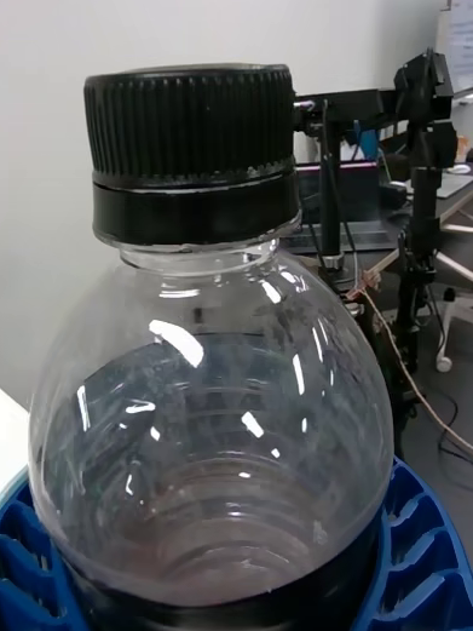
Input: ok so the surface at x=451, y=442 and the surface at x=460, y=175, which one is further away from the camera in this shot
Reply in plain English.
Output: Between the surface at x=451, y=442 and the surface at x=460, y=175, the greater distance from the camera belongs to the surface at x=460, y=175.
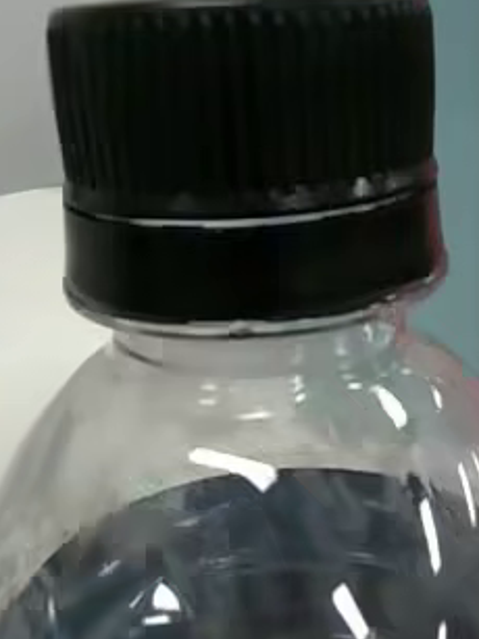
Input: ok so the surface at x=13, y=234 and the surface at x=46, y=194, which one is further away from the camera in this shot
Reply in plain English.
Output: Between the surface at x=13, y=234 and the surface at x=46, y=194, the greater distance from the camera belongs to the surface at x=46, y=194.
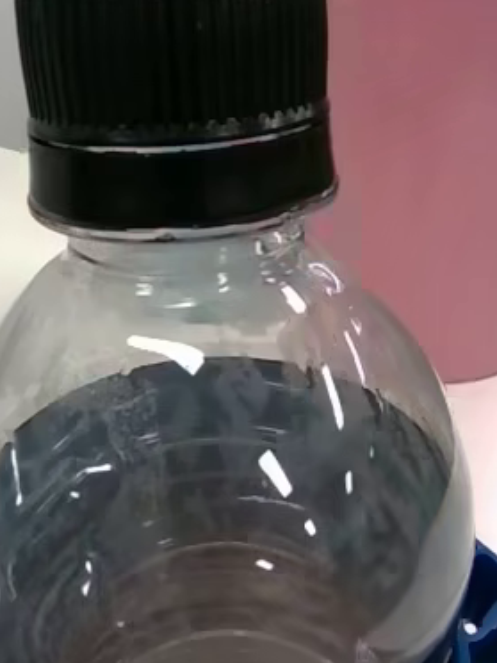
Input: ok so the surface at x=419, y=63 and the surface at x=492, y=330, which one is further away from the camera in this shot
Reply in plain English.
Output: Between the surface at x=419, y=63 and the surface at x=492, y=330, the greater distance from the camera belongs to the surface at x=492, y=330.
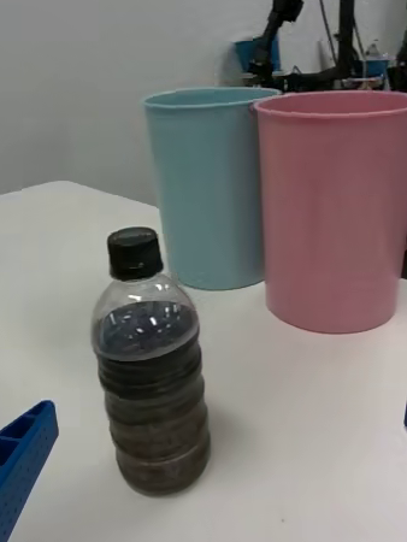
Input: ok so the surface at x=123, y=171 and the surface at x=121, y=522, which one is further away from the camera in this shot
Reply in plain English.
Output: Between the surface at x=123, y=171 and the surface at x=121, y=522, the greater distance from the camera belongs to the surface at x=123, y=171.
